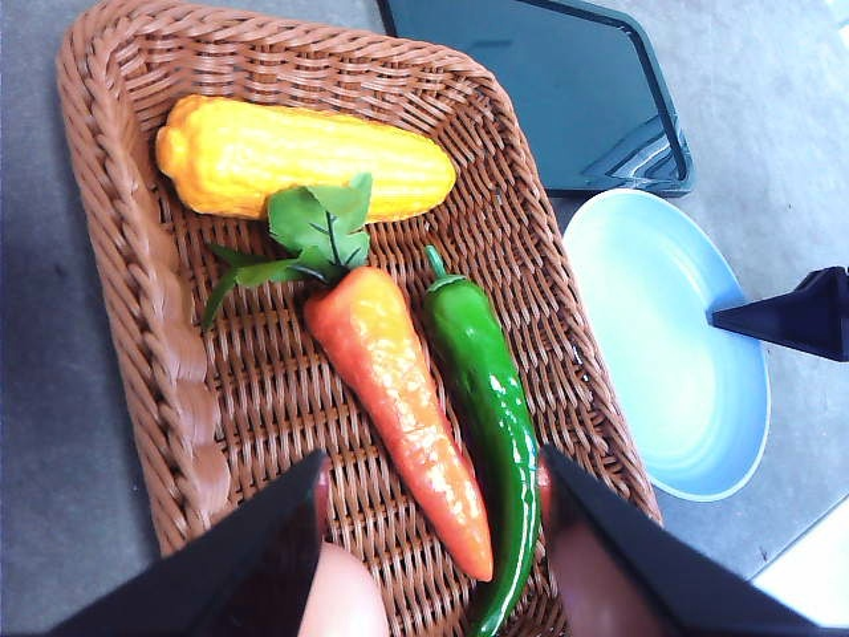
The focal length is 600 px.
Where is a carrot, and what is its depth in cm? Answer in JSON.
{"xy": [358, 319], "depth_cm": 23.6}
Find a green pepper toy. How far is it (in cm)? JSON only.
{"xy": [464, 328], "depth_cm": 27.3}
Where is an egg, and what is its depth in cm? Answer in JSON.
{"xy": [342, 603], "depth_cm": 20.1}
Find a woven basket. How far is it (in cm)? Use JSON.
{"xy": [231, 401], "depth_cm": 23.5}
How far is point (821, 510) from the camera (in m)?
0.464
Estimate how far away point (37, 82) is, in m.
0.244
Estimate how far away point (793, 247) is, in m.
0.574
